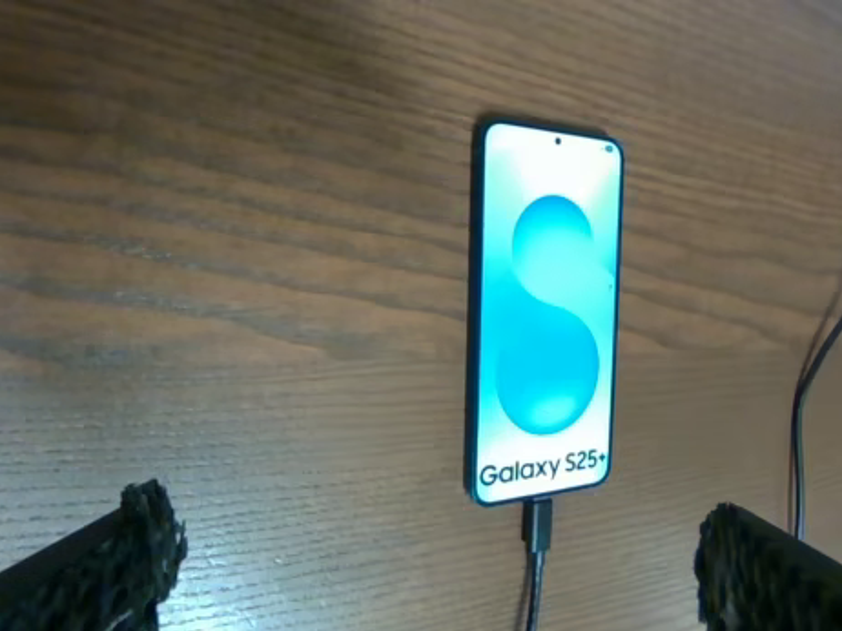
Input: Along the approach direction, how far is the phone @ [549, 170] past the fingertips, in centimetres?
Output: Roughly 18.0 cm ahead of the tips.
Input: How much higher or lower than the tool line is the phone, as seen by the wrist camera, in centimetres?
Output: 2.2 cm up in the tool frame.
Input: The phone sits on which side of the fingers, left or right?
Output: I'd say right.
